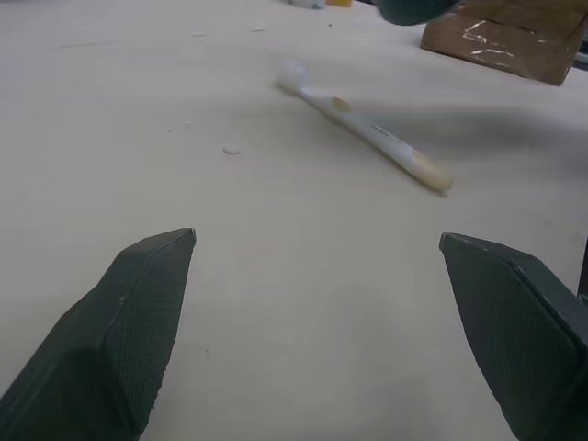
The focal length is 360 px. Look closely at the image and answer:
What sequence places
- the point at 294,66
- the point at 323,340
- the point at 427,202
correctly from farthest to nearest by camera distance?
1. the point at 294,66
2. the point at 427,202
3. the point at 323,340

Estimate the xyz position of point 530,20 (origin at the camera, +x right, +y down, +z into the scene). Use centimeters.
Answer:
(32.3, -27.5, 48.3)

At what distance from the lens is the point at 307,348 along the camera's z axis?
0.115m

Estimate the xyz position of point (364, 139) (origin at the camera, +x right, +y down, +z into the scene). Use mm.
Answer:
(47, -56, 242)

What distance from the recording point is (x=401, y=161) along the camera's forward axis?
21.9 cm

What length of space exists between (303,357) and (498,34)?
22.77 inches

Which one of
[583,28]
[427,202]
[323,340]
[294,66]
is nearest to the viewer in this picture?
[323,340]

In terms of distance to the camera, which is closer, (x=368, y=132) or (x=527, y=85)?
(x=368, y=132)

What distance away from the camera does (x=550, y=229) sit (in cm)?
19.9

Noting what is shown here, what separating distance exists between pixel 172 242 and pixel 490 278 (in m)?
0.073

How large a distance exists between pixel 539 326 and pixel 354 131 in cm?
20.1

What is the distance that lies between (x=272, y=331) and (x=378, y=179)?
0.419 ft

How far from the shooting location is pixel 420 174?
0.694 ft

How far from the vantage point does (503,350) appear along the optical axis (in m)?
0.071

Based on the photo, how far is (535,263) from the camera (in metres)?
0.074

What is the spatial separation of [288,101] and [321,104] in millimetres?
28

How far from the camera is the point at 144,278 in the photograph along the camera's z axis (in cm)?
6.9

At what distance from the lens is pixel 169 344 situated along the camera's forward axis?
8.1 centimetres

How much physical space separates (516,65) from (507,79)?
0.141 ft

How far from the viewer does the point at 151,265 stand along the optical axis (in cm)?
7.3

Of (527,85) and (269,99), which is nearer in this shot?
(269,99)

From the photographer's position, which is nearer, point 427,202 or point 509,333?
point 509,333

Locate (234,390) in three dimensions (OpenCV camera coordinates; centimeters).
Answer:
(-1.6, 4.7, 9.8)
